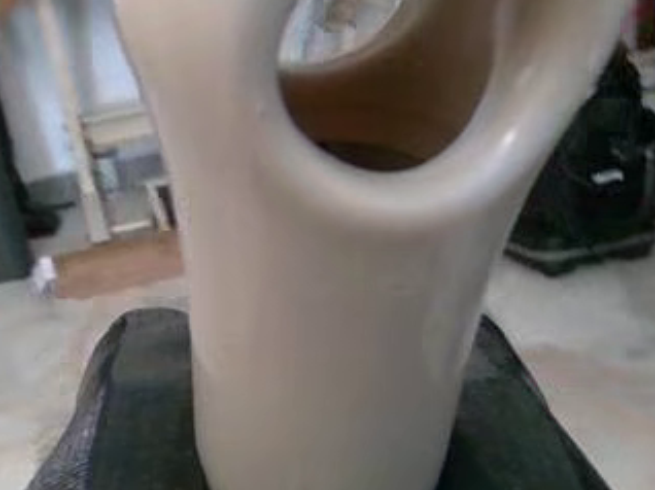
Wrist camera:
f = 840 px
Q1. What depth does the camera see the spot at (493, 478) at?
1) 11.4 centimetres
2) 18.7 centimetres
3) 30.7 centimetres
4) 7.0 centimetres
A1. 4) 7.0 centimetres

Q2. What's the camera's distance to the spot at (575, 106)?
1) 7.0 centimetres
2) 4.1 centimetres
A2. 1) 7.0 centimetres

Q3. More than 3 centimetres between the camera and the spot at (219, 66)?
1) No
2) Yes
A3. 2) Yes

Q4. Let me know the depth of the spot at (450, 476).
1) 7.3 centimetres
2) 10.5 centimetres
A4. 1) 7.3 centimetres

